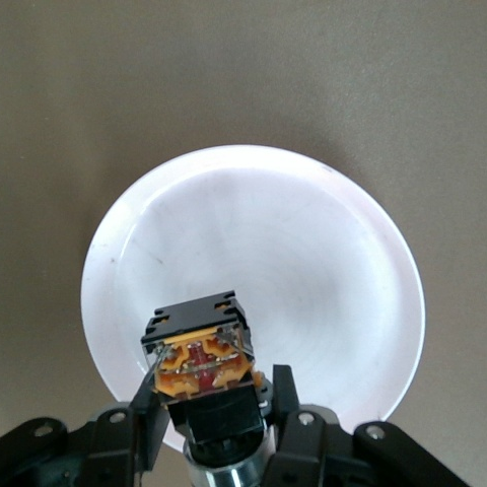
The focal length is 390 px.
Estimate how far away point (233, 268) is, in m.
0.220
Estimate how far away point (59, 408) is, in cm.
26.3
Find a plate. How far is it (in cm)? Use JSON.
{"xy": [266, 223], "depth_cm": 21.2}
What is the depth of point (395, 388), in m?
0.209
